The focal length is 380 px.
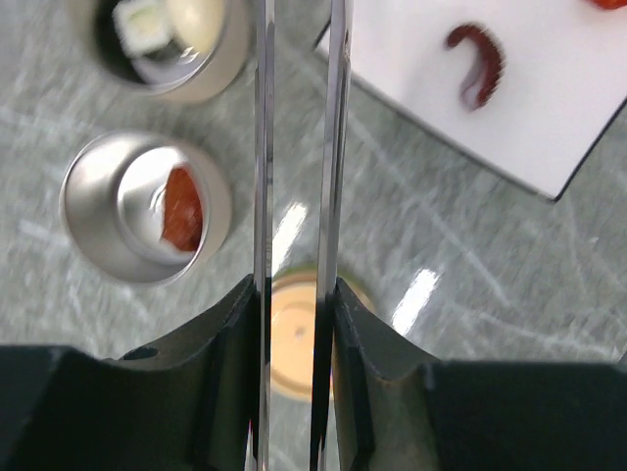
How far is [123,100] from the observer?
0.332 meters

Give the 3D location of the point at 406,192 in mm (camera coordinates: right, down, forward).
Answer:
(78, -37, 317)

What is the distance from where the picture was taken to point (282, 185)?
328mm

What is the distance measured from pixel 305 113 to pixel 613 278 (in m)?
0.286

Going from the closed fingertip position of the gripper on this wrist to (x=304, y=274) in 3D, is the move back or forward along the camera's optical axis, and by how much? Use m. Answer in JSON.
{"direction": "forward", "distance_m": 0.166}

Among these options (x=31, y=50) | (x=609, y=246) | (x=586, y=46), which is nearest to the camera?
(x=586, y=46)

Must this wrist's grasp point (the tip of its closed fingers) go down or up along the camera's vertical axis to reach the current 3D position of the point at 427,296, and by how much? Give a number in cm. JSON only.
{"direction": "down", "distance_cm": 3.3}

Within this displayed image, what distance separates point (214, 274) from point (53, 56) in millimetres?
237

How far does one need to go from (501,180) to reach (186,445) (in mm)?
310

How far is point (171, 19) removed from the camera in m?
0.277

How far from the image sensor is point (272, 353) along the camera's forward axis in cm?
32.5

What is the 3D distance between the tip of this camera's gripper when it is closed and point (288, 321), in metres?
0.175

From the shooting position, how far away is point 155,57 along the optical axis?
305 millimetres

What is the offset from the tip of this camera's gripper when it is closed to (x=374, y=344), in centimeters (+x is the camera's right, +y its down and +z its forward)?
(1.9, 0.5, -6.7)

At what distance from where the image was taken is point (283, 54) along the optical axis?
1.019ft

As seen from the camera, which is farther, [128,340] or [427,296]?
[128,340]

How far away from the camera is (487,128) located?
0.935ft

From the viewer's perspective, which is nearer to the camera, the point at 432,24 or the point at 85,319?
the point at 432,24

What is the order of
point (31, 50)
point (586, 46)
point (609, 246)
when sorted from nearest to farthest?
point (586, 46), point (609, 246), point (31, 50)

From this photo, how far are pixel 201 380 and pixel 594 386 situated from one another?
5.3 cm

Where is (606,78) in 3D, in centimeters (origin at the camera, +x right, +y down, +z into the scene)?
(21.1, -11.4, 27.2)

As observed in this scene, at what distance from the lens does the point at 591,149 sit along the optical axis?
27.7 centimetres

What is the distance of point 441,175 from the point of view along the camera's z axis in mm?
312

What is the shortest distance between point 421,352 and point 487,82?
10.31 inches

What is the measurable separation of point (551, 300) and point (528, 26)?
0.214 m

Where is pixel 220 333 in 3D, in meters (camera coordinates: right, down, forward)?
(-0.021, 0.022, 0.088)

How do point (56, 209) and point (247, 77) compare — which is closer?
point (247, 77)
